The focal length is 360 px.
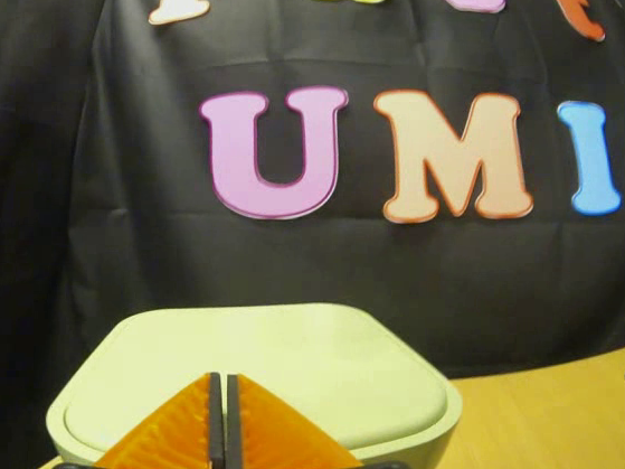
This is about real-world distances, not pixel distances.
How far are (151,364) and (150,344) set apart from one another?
31 mm

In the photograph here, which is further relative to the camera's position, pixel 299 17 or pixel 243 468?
pixel 299 17

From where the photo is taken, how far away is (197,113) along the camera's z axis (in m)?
0.670

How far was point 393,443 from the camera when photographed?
0.121 m

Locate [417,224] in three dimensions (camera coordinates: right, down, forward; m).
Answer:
(0.207, -0.020, 0.669)

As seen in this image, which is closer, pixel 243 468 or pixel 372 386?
pixel 243 468

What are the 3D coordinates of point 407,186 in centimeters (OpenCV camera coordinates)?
(18.7, -10.2, 66.4)

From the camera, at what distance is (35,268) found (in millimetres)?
556

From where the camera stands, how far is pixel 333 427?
13.2 cm

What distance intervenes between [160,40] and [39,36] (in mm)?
290

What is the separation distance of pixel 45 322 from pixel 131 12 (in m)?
0.893

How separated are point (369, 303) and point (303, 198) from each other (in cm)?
26.8

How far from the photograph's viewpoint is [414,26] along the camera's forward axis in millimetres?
637

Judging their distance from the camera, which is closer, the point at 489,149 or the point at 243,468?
the point at 243,468

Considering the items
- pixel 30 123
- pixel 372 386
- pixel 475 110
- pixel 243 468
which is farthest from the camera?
pixel 475 110

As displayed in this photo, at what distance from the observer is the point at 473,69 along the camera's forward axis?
0.638 meters

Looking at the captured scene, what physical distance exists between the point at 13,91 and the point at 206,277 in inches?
23.27

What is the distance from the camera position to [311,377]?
0.178 metres

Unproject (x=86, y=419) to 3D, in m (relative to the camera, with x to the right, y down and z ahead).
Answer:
(-0.092, 0.096, 0.112)

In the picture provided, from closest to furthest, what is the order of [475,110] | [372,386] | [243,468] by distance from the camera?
[243,468] < [372,386] < [475,110]

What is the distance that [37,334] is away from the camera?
0.553m

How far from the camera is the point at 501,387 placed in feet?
1.659

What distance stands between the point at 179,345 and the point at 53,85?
28.09 inches
